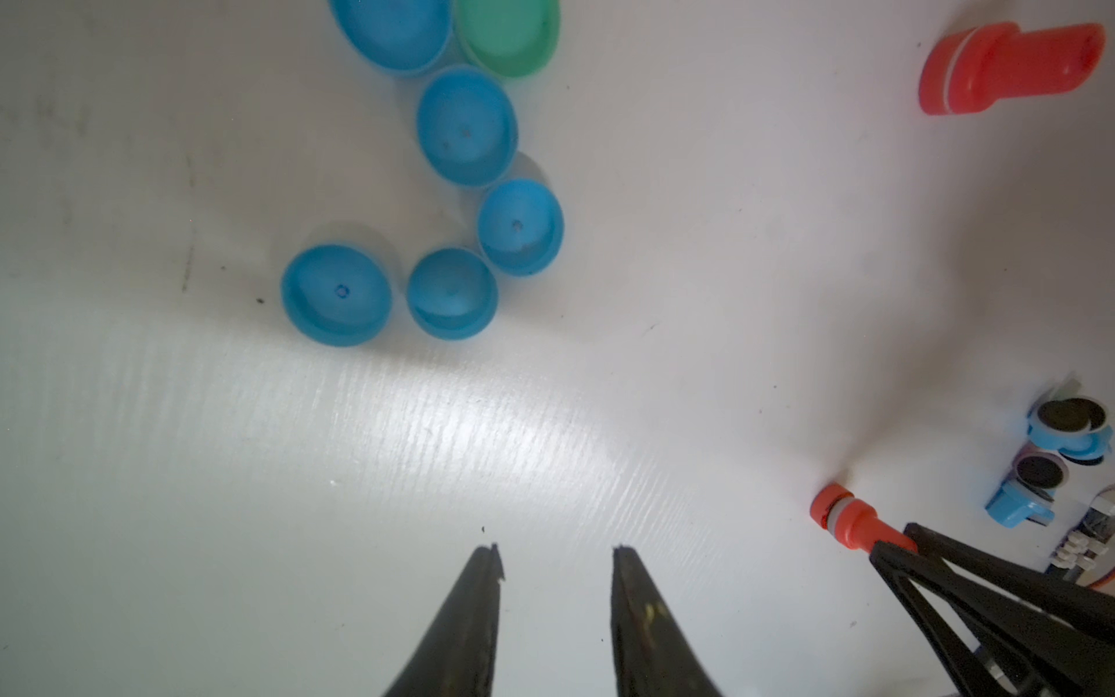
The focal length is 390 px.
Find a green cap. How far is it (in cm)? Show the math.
Location: (509, 36)
Opposite edges: (459, 39), (557, 39)
Span in the image = 557 - 459 = 98 px
Actual span: about 2.5 cm
Distance from the camera = focal length * actual span / span in the image = 390 * 2.5 / 98 = 9.9 cm
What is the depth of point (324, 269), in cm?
10.5
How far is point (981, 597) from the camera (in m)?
0.190
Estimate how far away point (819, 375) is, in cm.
19.2
